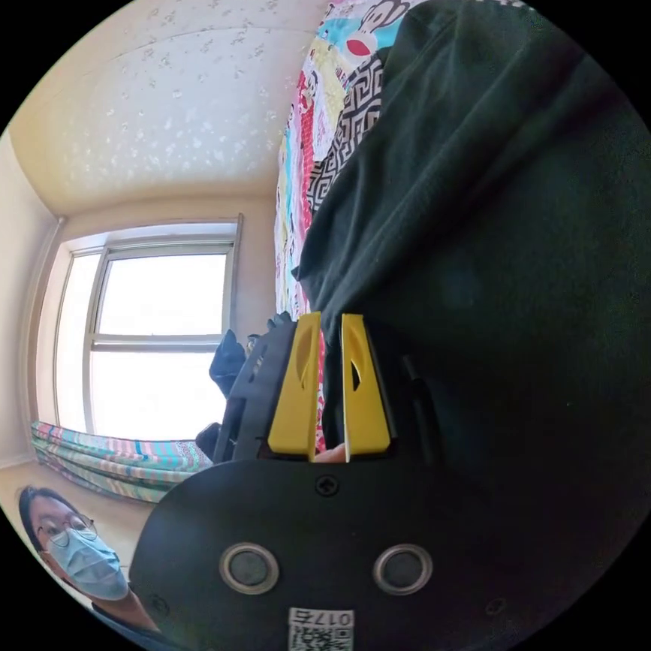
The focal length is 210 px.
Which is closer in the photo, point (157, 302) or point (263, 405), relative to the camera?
point (263, 405)

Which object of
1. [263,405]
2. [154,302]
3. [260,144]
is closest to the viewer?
[263,405]

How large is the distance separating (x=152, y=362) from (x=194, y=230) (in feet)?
3.386

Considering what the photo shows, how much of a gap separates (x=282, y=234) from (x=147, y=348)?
4.118 feet

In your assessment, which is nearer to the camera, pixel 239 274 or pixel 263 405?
pixel 263 405

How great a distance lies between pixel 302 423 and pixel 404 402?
37mm

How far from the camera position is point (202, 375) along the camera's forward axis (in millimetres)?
1286

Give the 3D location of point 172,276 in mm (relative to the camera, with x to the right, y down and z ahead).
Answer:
(-1195, -378, 1369)

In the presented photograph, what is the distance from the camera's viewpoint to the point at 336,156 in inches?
8.31

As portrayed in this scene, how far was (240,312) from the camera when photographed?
1.281 metres

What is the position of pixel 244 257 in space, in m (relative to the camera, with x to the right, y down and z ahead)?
(-0.559, -0.469, 1.348)

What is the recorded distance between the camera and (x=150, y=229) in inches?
47.54

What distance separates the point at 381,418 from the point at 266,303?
1.322m

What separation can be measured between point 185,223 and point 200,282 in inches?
18.68

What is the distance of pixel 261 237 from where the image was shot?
1396 millimetres

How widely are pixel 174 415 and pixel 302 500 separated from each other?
1.620 metres

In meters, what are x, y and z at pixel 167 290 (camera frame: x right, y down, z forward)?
(-1.205, -0.268, 1.338)

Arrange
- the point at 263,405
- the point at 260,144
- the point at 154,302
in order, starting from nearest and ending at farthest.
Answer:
the point at 263,405 < the point at 260,144 < the point at 154,302

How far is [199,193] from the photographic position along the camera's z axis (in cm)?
130.2

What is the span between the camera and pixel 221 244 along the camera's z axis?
1.514 metres

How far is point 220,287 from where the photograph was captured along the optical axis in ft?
4.821

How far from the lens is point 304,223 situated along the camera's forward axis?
1.389ft
